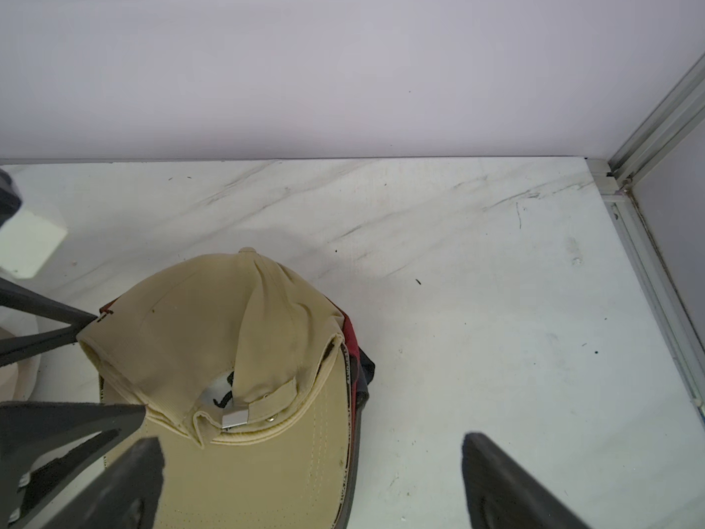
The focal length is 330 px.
Going straight from the surface at (676, 306) to the surface at (110, 440) covers 21.7 inches.
Going straight from the surface at (217, 30) to the surface at (448, 183) covers 12.8 inches.
Going straight from the surface at (207, 424) to the surface at (225, 344) covers 2.5 inches.
Between the surface at (225, 344) and the surface at (116, 38), the one that comes first in depth is the surface at (225, 344).
As for the surface at (676, 306) and the surface at (207, 424), the farther away is the surface at (676, 306).
Along the camera's viewing axis, the surface at (217, 30) is 13.5 inches out.
In this image, the depth of the surface at (448, 183) is roughly 18.2 inches.
